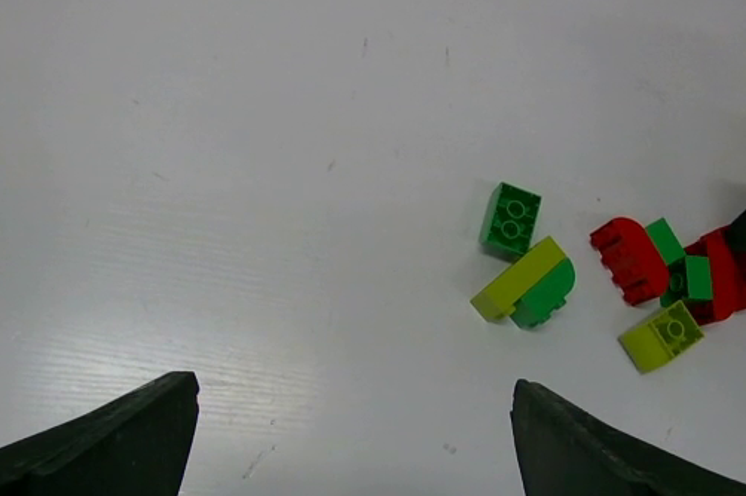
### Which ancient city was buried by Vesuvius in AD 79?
Pompeii was buried when Mount Vesuvius erupted in AD 79.

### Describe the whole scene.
Several toy building bricks in red, green and yellow-green lie on the right side of a pale, lightly scuffed surface. Two dark gripper fingers reach in from the bottom corners. The left side of the surface is mostly empty.

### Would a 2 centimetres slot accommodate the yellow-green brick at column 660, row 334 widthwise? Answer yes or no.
No.

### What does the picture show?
It shows a handful of colourful toy bricks on a pale surface, seen from above between two dark gripper fingers.

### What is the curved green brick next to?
The curved green brick is right next to a long yellow-green brick.

